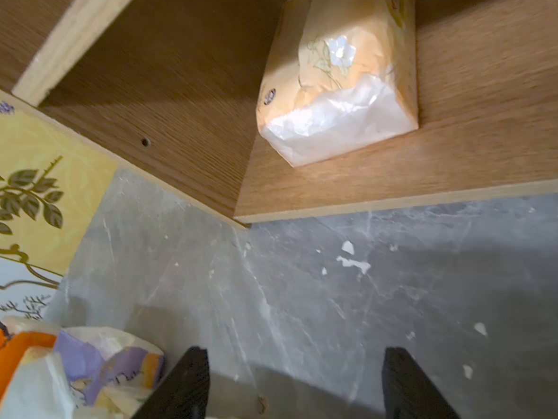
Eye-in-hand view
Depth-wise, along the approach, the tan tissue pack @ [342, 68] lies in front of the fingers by 11 cm.
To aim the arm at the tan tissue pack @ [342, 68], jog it 3 cm right and 6 cm up.
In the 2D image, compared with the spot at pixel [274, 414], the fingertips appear higher.
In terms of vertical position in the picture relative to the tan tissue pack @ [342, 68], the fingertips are further down.
